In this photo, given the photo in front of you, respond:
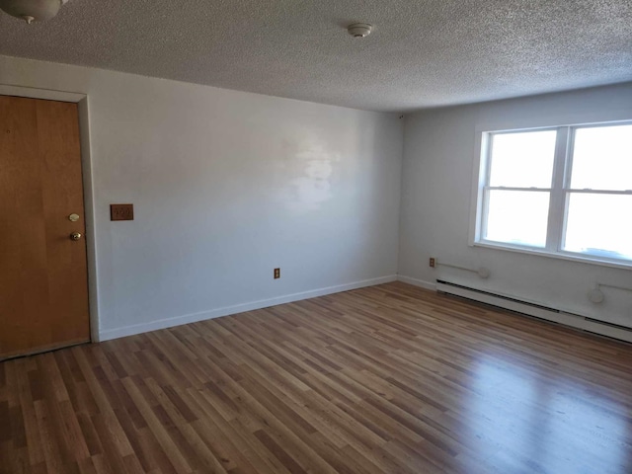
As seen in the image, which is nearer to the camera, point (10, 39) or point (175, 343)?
point (10, 39)

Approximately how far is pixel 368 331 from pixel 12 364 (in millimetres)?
2932

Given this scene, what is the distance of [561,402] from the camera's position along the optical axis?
2652 mm

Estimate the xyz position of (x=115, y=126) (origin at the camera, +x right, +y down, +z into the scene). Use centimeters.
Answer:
(-171, -94, 342)

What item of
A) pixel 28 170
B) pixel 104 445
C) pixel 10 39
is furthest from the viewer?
pixel 28 170

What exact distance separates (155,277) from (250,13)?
2539 millimetres

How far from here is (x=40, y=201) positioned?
10.5ft

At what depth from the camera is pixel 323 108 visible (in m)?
4.69

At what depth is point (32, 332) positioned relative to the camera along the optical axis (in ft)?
10.6

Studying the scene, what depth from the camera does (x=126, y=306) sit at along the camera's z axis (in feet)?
11.9

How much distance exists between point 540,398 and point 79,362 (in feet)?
11.0

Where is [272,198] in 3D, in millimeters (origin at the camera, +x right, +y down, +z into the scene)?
(-482, -417, 4406)

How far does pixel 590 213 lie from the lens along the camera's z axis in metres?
3.92

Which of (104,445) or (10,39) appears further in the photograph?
(10,39)

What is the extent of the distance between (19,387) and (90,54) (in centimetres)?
238

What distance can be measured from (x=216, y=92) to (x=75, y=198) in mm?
1596

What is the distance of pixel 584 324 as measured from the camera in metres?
3.90

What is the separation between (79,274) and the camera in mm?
3406

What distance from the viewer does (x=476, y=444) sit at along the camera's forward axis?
2.21 m

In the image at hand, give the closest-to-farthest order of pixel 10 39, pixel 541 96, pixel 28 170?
pixel 10 39 → pixel 28 170 → pixel 541 96

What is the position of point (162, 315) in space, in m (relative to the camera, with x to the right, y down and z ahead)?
(-1.47, 0.75, 3.83)

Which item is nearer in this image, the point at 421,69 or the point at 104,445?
the point at 104,445

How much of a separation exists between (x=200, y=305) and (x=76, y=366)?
1.24 metres
